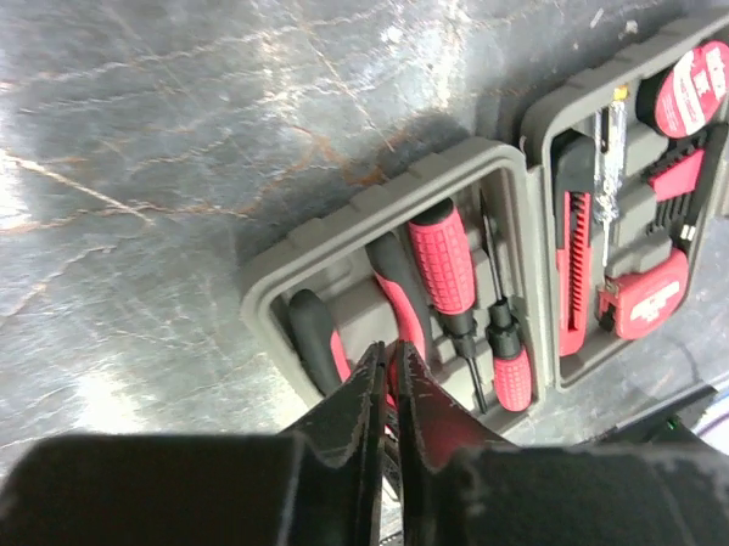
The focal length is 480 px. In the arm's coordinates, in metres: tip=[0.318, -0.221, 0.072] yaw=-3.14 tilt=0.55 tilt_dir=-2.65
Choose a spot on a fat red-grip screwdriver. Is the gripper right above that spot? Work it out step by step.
Fat red-grip screwdriver: pixel (509, 353)
Going straight down, the gripper lands at: (320, 267)
Error right in the picture: about 0.096 m
Error up in the picture: about -0.074 m
Picture right, in the arm's axes = (cos(yaw), sin(yaw)) = (cos(-3.14), sin(-3.14)) = (-1.000, -0.002)
Picture up, in the arm's axes = (-sin(yaw), cos(yaw)) = (0.002, -1.000)
Move = error right * picture right + error up * picture up = 0.096 * (-1.000, -0.002) + (-0.074) * (0.002, -1.000) = (-0.096, 0.074) m
Goal = tip + move = (0.318, -0.221) + (-0.096, 0.074) = (0.222, -0.147) m
Distance to move = sqrt((-0.096)^2 + 0.074^2) = 0.121 m
Lined up (within 0.02 m)? 0.121 >= 0.02, so no
